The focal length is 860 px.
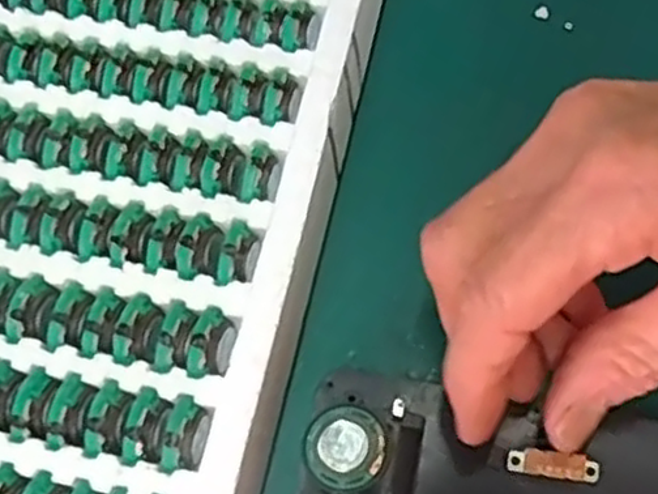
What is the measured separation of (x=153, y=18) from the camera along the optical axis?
0.892 ft

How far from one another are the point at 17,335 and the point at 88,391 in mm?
26

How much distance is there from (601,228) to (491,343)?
0.036m

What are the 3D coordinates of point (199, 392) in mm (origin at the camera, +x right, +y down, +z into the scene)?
(-34, 38, 229)

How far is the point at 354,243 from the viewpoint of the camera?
265 mm

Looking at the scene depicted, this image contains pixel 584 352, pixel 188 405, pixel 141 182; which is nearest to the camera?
pixel 584 352

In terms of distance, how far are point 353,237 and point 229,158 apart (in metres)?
0.045

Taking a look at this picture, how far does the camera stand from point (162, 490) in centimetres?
22.0

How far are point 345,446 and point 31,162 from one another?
124 millimetres

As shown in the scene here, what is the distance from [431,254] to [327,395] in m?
0.056

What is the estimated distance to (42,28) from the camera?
27.4 centimetres

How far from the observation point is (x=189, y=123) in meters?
0.257

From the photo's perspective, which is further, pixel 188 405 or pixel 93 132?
pixel 93 132

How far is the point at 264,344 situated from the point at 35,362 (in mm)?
63

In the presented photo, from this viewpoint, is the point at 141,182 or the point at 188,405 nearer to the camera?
the point at 188,405

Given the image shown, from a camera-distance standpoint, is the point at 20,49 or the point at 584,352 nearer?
the point at 584,352

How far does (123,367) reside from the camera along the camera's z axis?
233 mm

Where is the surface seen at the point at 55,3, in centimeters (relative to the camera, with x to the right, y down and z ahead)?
(-8.6, -7.7, 27.9)

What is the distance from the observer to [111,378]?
23.2cm

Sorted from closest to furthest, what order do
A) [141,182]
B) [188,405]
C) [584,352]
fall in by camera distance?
[584,352]
[188,405]
[141,182]

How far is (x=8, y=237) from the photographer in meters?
0.250

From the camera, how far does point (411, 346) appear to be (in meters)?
0.250

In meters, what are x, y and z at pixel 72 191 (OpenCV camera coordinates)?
(-0.073, -0.016, 0.254)
